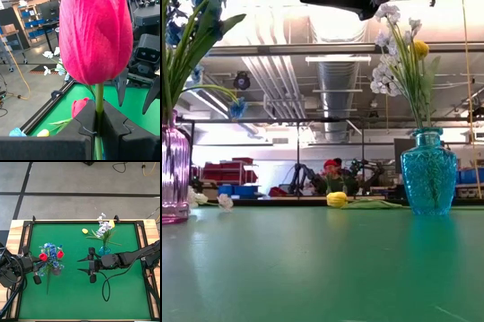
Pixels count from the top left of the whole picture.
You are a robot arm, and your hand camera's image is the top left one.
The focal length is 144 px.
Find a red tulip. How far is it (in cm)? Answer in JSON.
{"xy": [95, 40], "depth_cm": 7.3}
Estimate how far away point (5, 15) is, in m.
4.739
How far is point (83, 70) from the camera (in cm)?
7.9
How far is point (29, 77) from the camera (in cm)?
346.3
